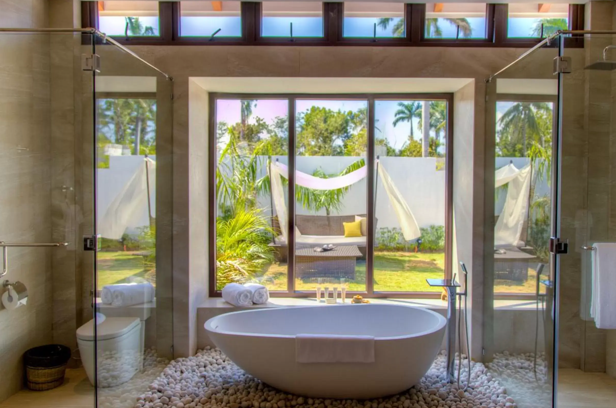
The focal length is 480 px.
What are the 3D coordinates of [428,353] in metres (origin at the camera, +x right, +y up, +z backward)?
(0.82, -1.02, -3.25)

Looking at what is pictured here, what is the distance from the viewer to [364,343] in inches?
122

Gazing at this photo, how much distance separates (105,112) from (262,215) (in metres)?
1.93

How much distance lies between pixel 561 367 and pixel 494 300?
35.6 inches

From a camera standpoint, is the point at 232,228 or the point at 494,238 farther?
the point at 232,228

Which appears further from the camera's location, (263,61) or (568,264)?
(263,61)

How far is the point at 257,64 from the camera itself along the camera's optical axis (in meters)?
3.90

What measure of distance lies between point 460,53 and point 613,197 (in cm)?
167

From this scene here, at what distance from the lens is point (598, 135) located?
279cm

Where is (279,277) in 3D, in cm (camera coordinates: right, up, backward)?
(-27, -71, -461)

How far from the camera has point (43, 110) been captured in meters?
2.95

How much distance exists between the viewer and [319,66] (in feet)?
12.8

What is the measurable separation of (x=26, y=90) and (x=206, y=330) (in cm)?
195

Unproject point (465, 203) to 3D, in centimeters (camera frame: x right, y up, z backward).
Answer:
(135, 0, -406)

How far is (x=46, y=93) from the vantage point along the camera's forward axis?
117 inches

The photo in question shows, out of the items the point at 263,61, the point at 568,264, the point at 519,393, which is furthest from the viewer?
the point at 263,61

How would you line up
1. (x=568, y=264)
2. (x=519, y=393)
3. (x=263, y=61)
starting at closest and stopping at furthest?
(x=568, y=264) < (x=519, y=393) < (x=263, y=61)

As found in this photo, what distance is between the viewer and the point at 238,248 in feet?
15.1

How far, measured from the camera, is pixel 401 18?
3.90 meters

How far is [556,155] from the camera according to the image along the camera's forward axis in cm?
269

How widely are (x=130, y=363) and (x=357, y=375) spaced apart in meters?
1.55

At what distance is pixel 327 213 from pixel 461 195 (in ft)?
4.07
